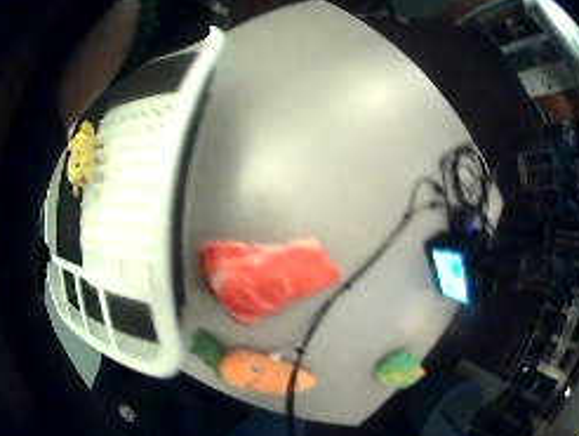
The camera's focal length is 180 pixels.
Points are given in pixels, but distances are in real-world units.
[INFO] the spot at pixel [304, 258] / the spot at pixel [375, 163] distance: 0.175 m
[INFO] the spot at pixel [205, 333] / the spot at pixel [168, 142] distance: 0.253 m
[INFO] the spot at pixel [391, 111] / the spot at pixel [438, 326] distance: 0.446 m
[INFO] the spot at pixel [375, 163] range from camera: 0.247 m
